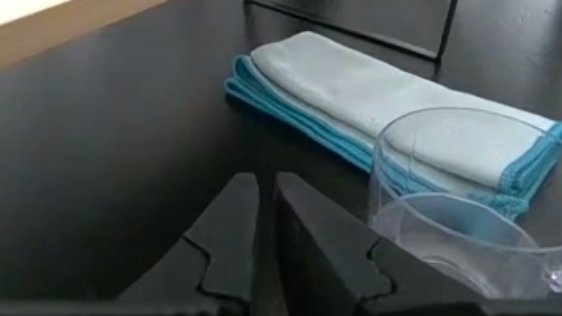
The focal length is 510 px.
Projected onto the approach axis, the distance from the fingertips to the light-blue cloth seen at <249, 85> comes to 247 mm.
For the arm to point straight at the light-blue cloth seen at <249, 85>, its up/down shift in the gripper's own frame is 49 mm down.
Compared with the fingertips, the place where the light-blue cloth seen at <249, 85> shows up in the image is higher.
